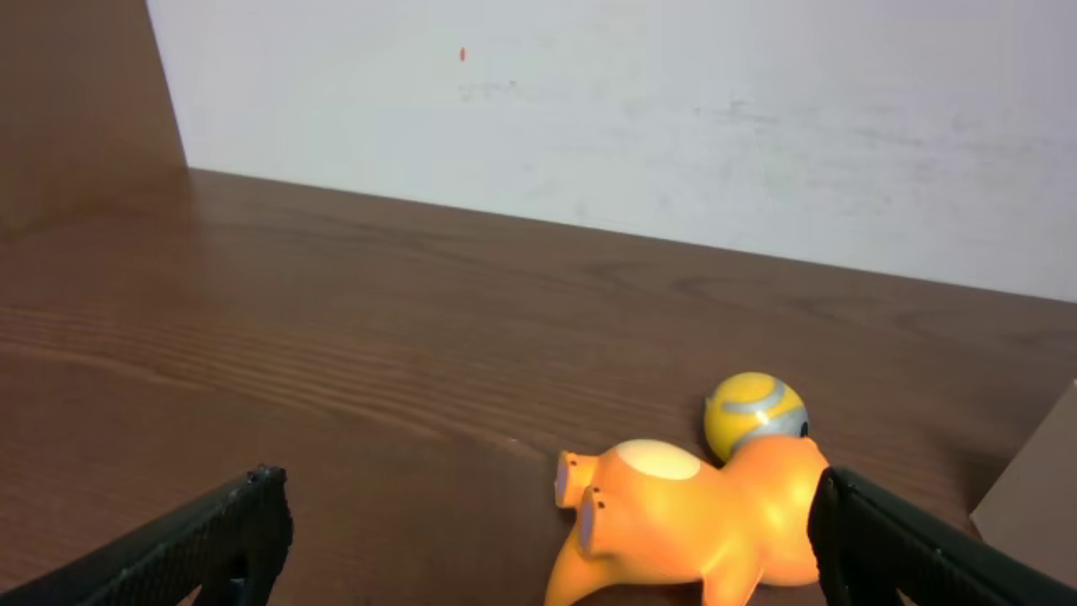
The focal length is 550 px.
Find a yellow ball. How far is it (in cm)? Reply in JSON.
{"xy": [753, 404], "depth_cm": 30.1}
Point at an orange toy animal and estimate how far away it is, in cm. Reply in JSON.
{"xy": [682, 522], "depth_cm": 22.0}
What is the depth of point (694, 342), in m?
0.44
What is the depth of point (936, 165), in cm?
52.1
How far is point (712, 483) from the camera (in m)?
0.24
